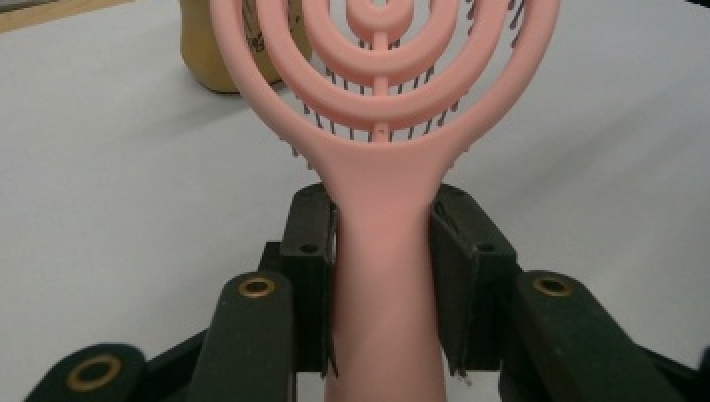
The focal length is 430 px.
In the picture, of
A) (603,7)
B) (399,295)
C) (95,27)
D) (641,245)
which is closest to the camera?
(399,295)

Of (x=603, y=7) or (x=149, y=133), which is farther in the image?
(x=603, y=7)

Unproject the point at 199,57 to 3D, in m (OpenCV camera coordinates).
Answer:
(-0.093, -0.086, 0.250)

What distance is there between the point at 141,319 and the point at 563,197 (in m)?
0.201

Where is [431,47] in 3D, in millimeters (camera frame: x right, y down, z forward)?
(15, -31, 89)

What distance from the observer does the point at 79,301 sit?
0.167m

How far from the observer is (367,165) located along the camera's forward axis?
8.4 cm

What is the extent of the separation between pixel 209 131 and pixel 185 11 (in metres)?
0.070

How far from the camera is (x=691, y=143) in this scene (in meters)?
0.255

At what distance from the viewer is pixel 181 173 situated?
21.9cm

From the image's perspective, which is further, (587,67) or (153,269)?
(587,67)

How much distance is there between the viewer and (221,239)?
0.192 m

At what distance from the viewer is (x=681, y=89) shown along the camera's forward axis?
29.3cm

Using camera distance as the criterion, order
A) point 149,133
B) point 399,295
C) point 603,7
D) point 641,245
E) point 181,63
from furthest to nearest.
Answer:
point 603,7, point 181,63, point 149,133, point 641,245, point 399,295

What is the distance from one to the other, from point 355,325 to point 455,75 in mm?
50

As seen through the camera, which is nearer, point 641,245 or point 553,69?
point 641,245

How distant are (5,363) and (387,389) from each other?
0.154 metres

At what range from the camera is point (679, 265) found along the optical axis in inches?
7.71

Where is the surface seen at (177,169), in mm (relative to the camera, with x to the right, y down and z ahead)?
(-93, -17, 220)

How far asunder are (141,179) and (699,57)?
0.384 meters

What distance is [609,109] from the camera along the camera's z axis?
274 millimetres

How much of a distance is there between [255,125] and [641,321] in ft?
0.675

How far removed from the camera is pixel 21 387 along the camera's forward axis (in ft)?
0.473
